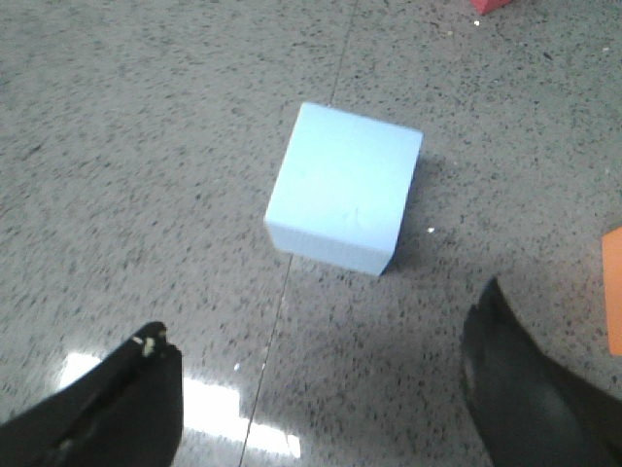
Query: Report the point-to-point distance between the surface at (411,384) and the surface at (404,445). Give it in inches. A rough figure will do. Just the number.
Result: 1
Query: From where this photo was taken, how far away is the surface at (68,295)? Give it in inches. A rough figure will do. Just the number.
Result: 10
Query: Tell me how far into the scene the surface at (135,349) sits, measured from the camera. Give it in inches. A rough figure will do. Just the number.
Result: 4
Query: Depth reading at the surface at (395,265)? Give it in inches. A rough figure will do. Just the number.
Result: 10
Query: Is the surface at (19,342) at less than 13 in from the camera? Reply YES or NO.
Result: YES.
